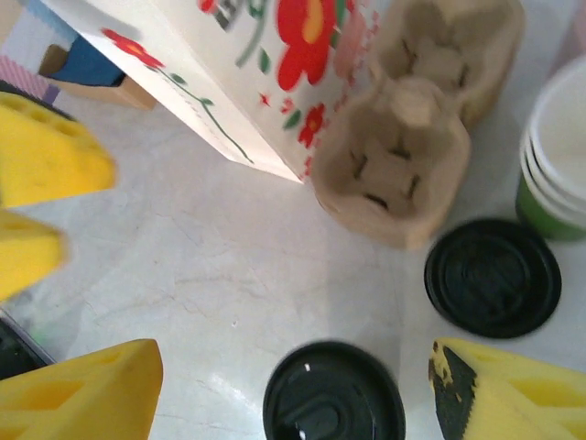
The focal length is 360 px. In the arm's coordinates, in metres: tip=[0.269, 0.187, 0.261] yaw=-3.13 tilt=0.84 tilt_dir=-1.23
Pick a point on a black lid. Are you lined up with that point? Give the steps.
Black lid: pixel (493, 277)
Spot straight below the gripper: (393, 345)
Offset right in the picture: about 0.083 m
Offset up in the picture: about 0.049 m
Picture right, in the arm's axes = (cos(yaw), sin(yaw)) = (cos(-3.13), sin(-3.13)) = (-1.000, -0.012)
Picture up, in the arm's axes = (-sin(yaw), cos(yaw)) = (0.012, -1.000)
Move = offset right * picture right + offset up * picture up = 0.083 * (-1.000, -0.012) + 0.049 * (0.012, -1.000) = (-0.082, -0.050) m
New position = tip + move = (0.269, 0.187) + (-0.082, -0.050) = (0.187, 0.137) m
Length of the move = sqrt((-0.082)^2 + (-0.050)^2) = 0.096 m
Lined up (within 0.02 m)? 0.096 >= 0.02, so no
